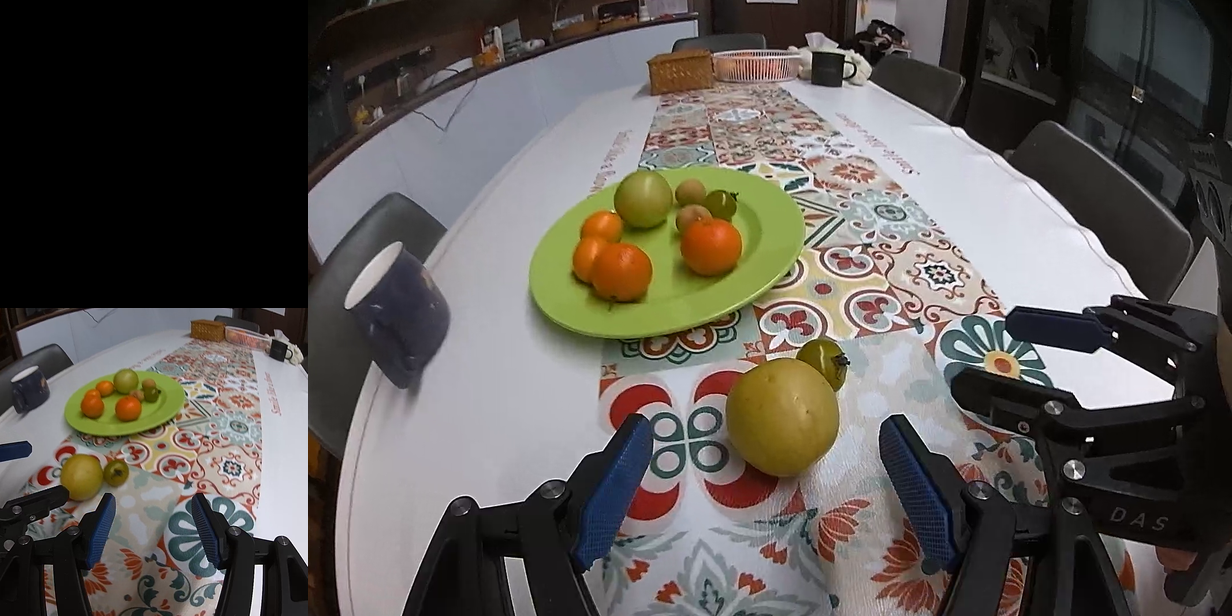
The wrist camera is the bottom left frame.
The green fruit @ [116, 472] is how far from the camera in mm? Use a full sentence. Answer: By my estimate, the green fruit @ [116, 472] is 186 mm from the camera.
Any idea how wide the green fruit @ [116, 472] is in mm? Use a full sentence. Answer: Side to side, the width of the green fruit @ [116, 472] is about 27 mm.
